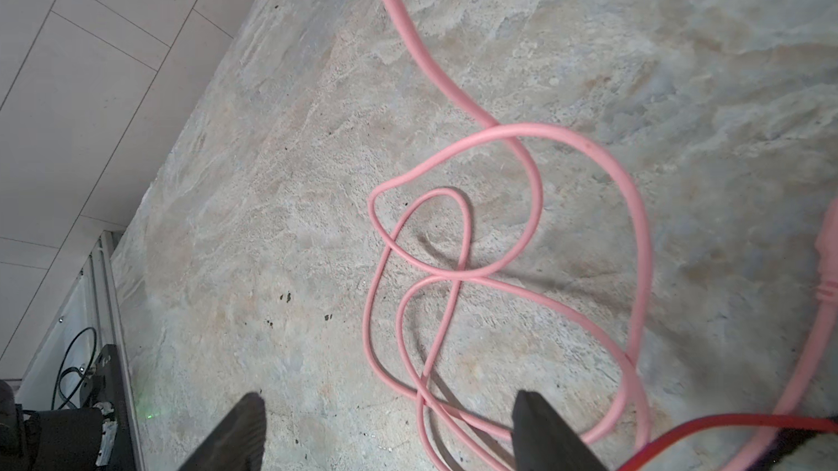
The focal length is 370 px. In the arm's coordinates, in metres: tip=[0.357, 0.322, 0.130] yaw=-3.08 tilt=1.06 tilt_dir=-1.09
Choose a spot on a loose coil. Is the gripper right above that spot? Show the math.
Loose coil: pixel (523, 245)
Where the gripper would land: (519, 404)
Offset right in the image ≈ 0.015 m
Offset up in the image ≈ 0.069 m
Image right, in the arm's axes = (cos(yaw), sin(yaw)) = (cos(-3.08), sin(-3.08)) = (-0.998, -0.062)
Image up, in the arm's axes = (-sin(yaw), cos(yaw)) = (0.062, -0.998)
Move = offset right × image right + offset up × image up = 0.015 × (-0.998, -0.062) + 0.069 × (0.062, -0.998) = (-0.011, -0.070) m
New position = tip + move = (0.357, 0.322) + (-0.011, -0.070) = (0.346, 0.252) m
Distance to move = √((-0.011)² + (-0.070)²) = 0.071 m
Lined up (within 0.02 m)? 0.071 ≥ 0.02, so no
